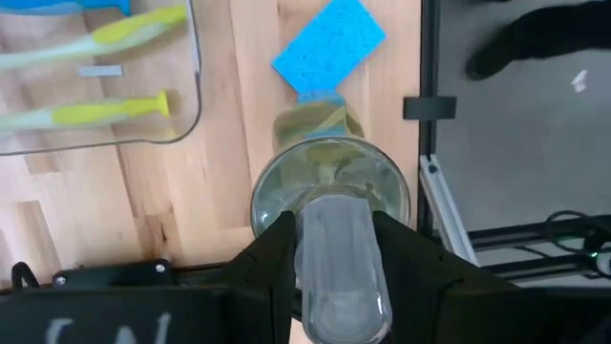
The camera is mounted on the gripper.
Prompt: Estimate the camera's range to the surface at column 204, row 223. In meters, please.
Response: 0.361 m

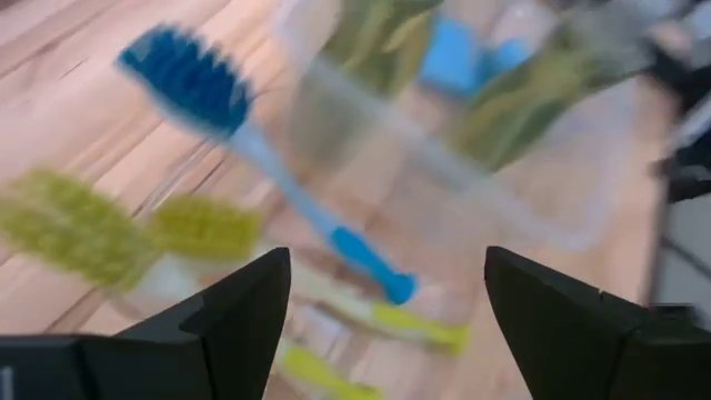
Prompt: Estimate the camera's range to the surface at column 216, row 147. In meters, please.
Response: 0.330 m

